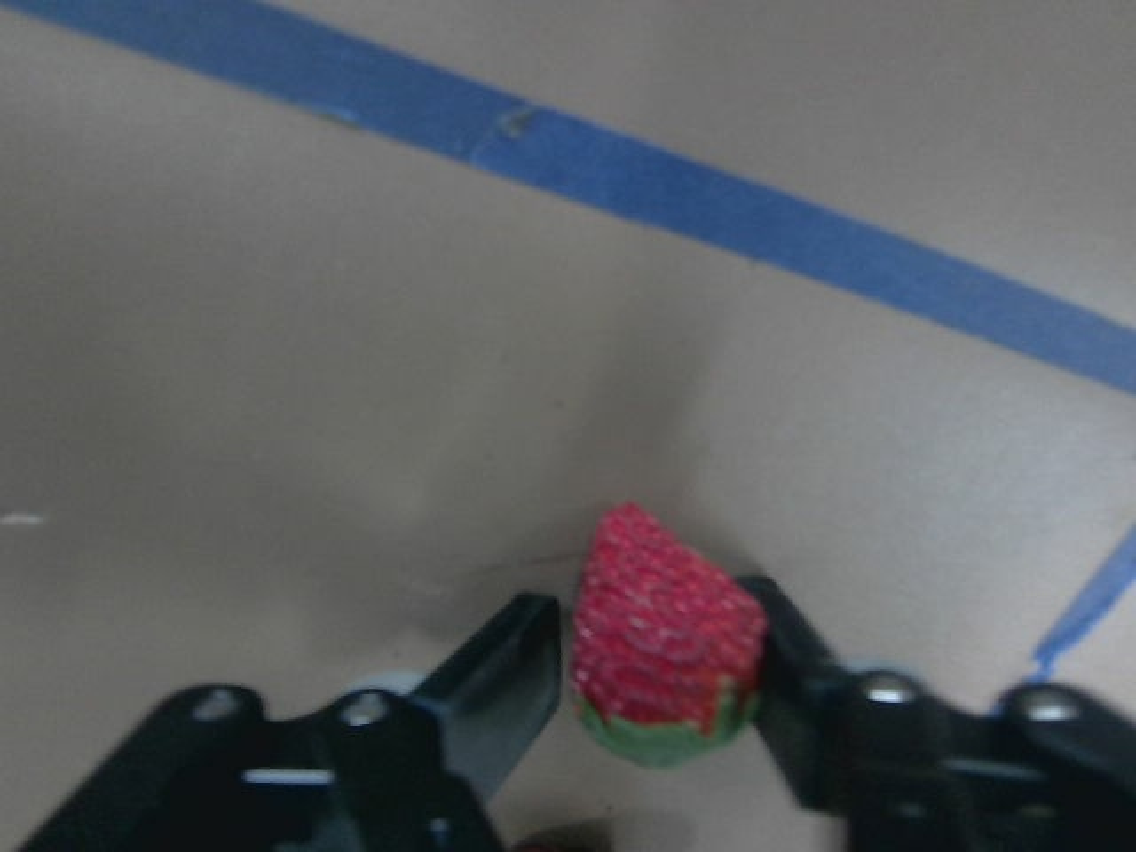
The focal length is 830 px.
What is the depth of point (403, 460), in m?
0.124
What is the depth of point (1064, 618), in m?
0.164
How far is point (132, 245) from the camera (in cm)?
10.4
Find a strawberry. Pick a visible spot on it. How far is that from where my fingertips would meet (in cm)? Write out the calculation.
Where the fingertips would meet: at (642, 625), depth ≈ 15.9 cm
Strawberry: at (668, 631), depth ≈ 11.6 cm
Ahead = object depth - fingertip depth = 11.6 - 15.9 = -4.3 cm
Right of the fingertips ≈ 0.1 cm
Down from the fingertips ≈ -1.0 cm
Distance = √(ahead² + right² + down²) = √((-4.3)² + 0.1² + (-1.0)²) = 4.4 cm
